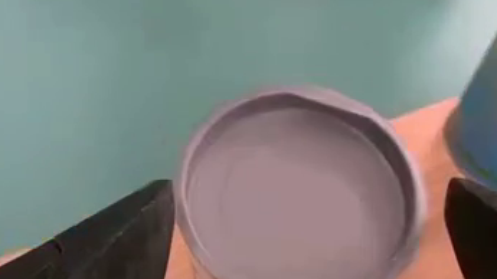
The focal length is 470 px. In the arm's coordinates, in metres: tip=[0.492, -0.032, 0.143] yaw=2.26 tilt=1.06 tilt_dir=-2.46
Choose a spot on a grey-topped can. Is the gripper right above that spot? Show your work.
Grey-topped can: pixel (298, 199)
Where the gripper would land: (323, 218)
Error right in the picture ≈ -0.006 m
Error up in the picture ≈ 0.005 m
Picture right, in the arm's axes = (cos(yaw), sin(yaw)) = (cos(2.26), sin(2.26)) = (-0.636, 0.772)
Picture up, in the arm's axes = (-sin(yaw), cos(yaw)) = (-0.772, -0.636)
Move = error right × picture right + error up × picture up = -0.006 × (-0.636, 0.772) + 0.005 × (-0.772, -0.636) = (0.000, -0.008) m
Target = tip + move = (0.492, -0.032) + (0.000, -0.008) = (0.492, -0.040) m
Length of the move = √(0.000² + (-0.008)²) = 0.008 m
Lined up (within 0.02 m)? 0.008 < 0.02, so yes
